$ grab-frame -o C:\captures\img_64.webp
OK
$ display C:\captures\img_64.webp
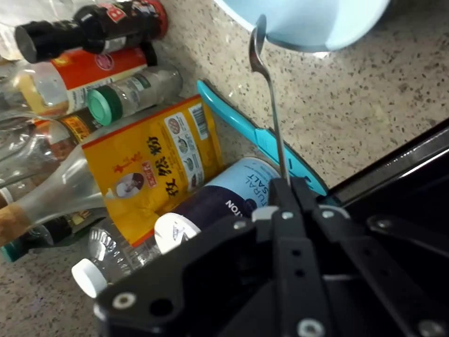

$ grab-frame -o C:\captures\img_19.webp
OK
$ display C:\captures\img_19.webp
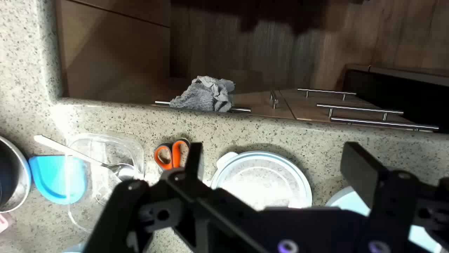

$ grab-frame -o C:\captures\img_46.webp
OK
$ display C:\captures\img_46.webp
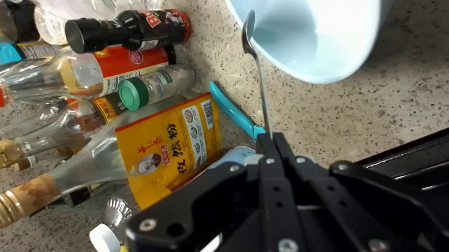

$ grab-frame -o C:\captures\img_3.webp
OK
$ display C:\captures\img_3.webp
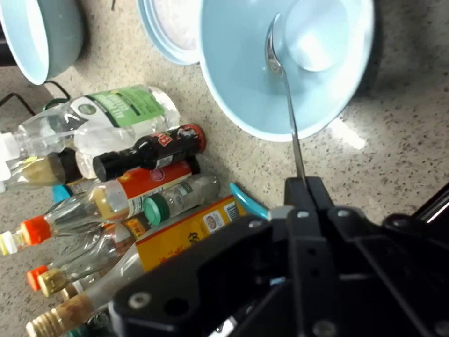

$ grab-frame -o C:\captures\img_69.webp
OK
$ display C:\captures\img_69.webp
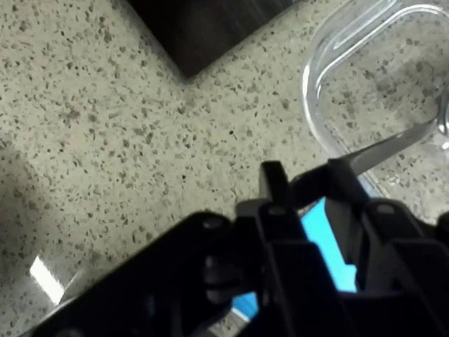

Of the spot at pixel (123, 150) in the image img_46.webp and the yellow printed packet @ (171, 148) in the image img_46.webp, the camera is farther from the yellow printed packet @ (171, 148) in the image img_46.webp.
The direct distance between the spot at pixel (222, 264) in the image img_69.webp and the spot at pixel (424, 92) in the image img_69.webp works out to 20.9 centimetres.
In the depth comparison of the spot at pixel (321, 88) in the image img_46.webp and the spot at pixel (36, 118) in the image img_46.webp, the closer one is the spot at pixel (321, 88) in the image img_46.webp.
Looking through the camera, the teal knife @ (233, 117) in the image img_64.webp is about 39.8 centimetres away.
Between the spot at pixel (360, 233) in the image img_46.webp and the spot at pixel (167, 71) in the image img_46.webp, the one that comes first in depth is the spot at pixel (360, 233) in the image img_46.webp.
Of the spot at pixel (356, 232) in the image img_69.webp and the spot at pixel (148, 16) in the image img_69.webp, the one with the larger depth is the spot at pixel (148, 16) in the image img_69.webp.
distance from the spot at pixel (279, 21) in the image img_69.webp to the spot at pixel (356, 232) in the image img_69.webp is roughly 17.3 centimetres
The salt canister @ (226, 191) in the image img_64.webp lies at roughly 36.4 centimetres from the camera.
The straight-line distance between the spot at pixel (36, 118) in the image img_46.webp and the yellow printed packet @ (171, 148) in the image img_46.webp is 19.9 centimetres.
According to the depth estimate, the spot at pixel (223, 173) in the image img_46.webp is 11.6 centimetres from the camera.
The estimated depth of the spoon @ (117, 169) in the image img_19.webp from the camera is 50.2 centimetres.
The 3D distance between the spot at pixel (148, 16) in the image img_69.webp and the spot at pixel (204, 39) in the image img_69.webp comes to 3.7 centimetres.
